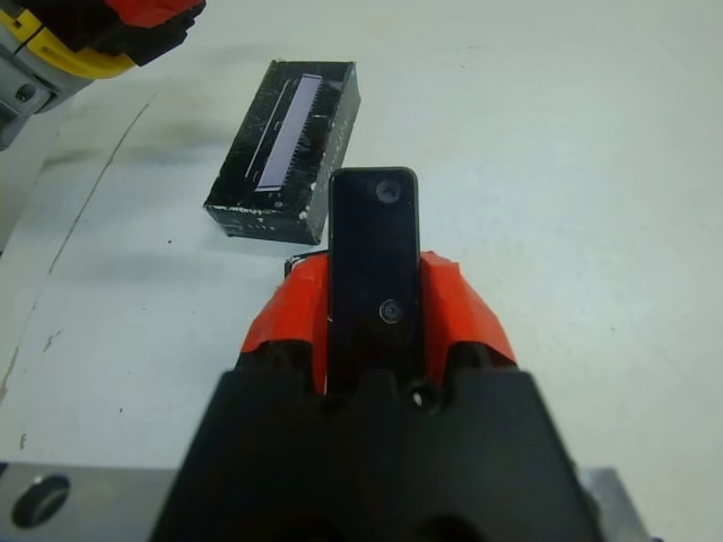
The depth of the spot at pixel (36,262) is 19.7 centimeters.
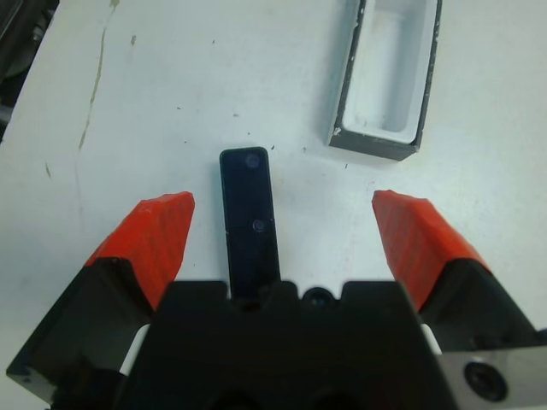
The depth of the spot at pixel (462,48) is 16.5 centimeters.
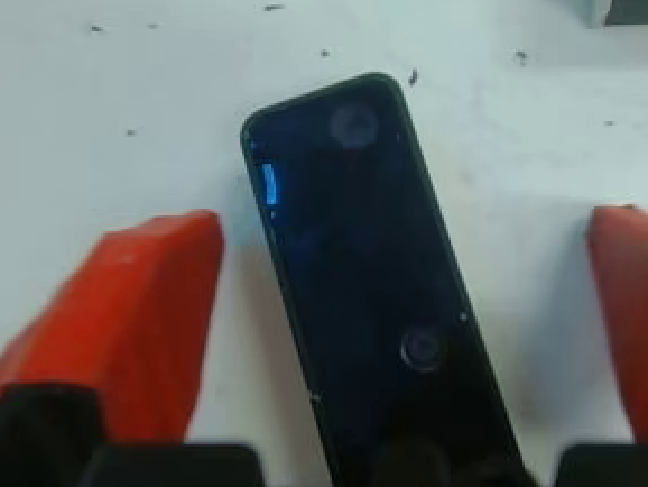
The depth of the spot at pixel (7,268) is 13.1 centimeters.
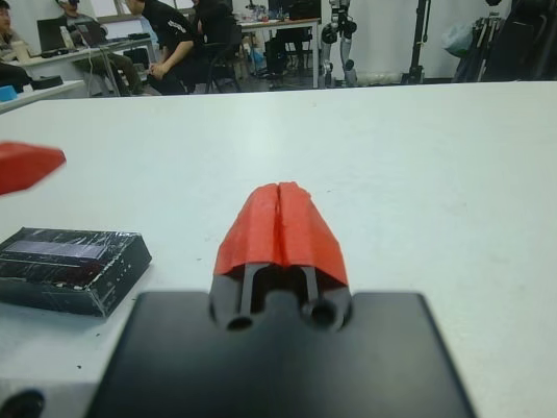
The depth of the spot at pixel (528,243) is 21.3 centimeters.
